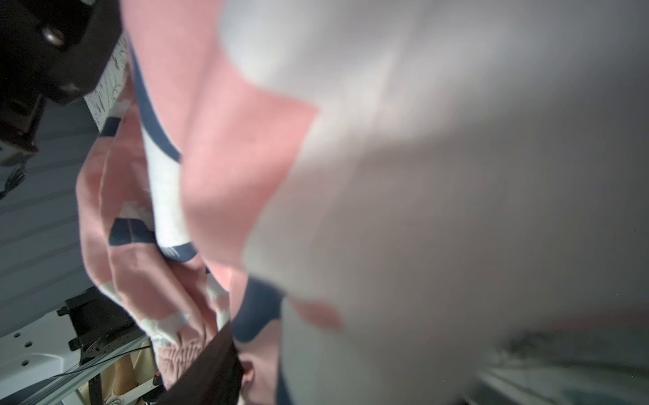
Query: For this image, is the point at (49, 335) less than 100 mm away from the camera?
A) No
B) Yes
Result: A) No
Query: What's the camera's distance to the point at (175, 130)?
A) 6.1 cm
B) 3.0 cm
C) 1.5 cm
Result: A) 6.1 cm
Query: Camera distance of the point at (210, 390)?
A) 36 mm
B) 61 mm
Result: B) 61 mm
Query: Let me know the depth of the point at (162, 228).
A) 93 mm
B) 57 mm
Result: A) 93 mm
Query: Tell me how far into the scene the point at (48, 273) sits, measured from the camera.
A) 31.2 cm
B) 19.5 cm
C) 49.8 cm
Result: C) 49.8 cm
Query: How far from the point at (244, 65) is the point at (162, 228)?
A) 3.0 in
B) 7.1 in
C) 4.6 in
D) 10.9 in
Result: A) 3.0 in
